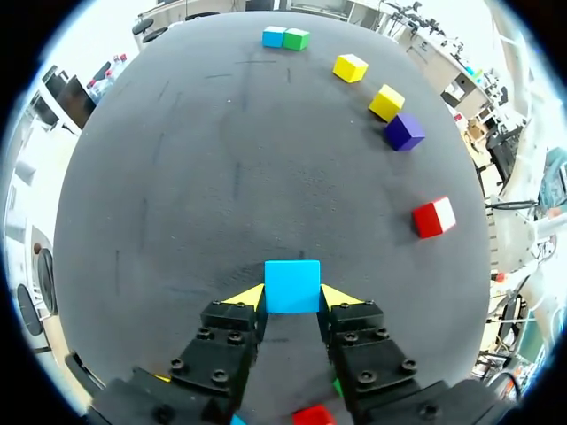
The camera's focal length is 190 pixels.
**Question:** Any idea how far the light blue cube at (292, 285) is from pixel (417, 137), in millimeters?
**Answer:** 182 millimeters

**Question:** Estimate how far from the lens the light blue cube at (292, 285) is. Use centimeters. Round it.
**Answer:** 10 centimeters

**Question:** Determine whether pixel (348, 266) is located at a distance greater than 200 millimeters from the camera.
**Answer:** no

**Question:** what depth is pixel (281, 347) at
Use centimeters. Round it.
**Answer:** 11 centimeters

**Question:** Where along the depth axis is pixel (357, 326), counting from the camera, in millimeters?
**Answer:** 68 millimeters

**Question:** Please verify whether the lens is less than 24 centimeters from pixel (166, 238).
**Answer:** yes

